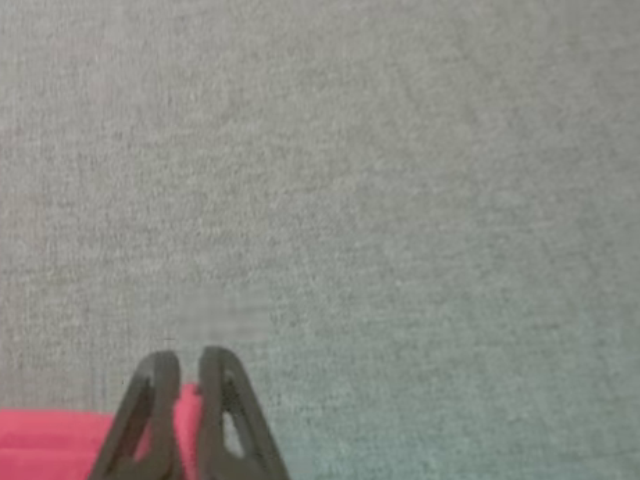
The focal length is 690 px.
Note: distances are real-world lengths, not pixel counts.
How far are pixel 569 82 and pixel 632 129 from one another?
21 millimetres

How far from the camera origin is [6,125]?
19.6 centimetres

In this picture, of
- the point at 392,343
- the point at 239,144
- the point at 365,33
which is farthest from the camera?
the point at 365,33

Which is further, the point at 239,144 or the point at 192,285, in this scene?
the point at 239,144

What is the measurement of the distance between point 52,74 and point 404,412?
14.7 centimetres

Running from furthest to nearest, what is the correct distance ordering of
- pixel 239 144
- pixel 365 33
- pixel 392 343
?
1. pixel 365 33
2. pixel 239 144
3. pixel 392 343

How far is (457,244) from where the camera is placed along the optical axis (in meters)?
0.178

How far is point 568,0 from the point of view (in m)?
0.229

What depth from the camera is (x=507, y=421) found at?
155 millimetres

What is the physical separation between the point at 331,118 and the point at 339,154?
13mm

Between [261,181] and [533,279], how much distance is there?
0.071 meters

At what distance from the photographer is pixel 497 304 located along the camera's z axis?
6.67 inches

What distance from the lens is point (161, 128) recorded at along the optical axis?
0.196m

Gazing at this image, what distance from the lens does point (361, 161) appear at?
7.53 inches

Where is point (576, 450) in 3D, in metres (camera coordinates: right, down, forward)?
(0.053, 0.044, 0.152)

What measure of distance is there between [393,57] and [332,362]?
0.099 meters

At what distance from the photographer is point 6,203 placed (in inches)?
7.09

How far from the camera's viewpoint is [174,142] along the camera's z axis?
19.4 centimetres

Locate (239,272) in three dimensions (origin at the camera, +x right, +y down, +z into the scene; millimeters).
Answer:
(-20, 8, 171)

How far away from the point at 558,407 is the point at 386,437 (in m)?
0.037

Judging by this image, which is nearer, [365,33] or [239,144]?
[239,144]

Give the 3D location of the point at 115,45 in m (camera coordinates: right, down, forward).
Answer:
(-0.065, -0.062, 0.217)

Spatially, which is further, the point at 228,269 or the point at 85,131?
the point at 85,131
